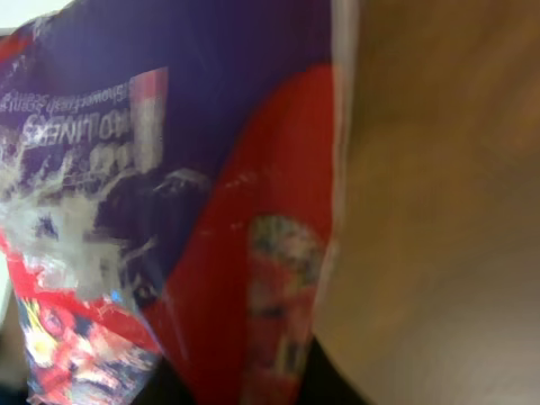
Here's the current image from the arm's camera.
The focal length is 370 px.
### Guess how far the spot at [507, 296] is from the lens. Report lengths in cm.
17.9 centimetres.

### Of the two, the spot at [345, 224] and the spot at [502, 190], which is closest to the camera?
The spot at [502, 190].

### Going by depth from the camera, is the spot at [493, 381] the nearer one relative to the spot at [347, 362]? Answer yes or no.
Yes.

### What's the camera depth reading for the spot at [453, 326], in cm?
19.0 centimetres.

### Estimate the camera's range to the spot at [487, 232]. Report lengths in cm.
18.1 centimetres.

